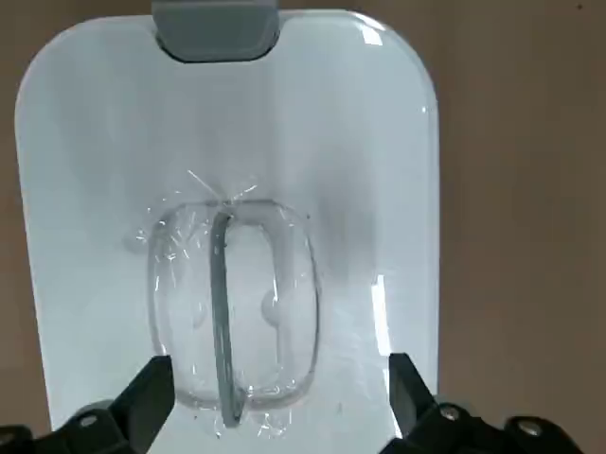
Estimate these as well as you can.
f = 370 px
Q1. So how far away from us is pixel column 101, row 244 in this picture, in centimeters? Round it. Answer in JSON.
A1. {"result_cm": 20}

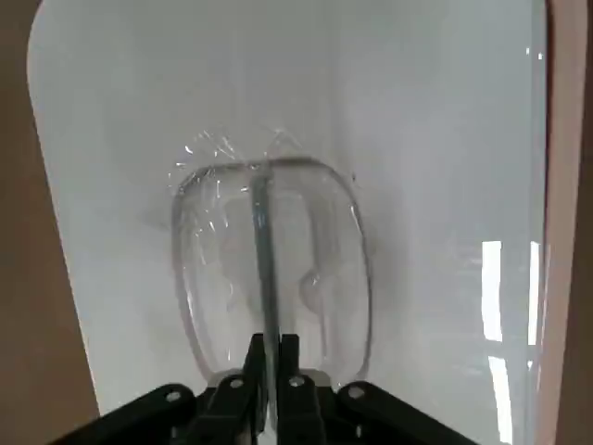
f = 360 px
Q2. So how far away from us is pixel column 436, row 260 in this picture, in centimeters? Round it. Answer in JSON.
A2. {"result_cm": 15}

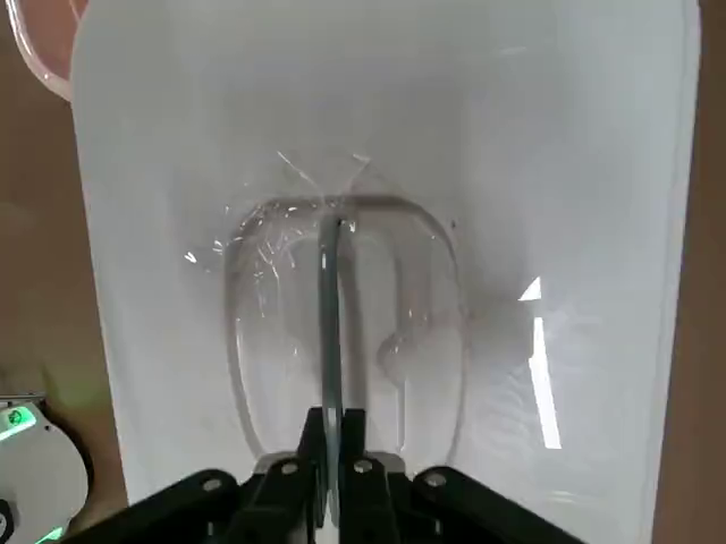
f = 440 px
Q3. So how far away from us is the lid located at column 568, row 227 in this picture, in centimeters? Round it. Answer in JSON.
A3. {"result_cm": 16}

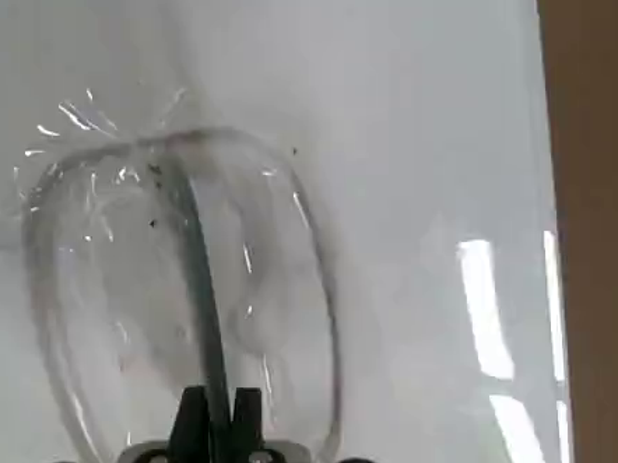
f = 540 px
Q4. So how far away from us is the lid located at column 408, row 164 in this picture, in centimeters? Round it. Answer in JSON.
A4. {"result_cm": 17}

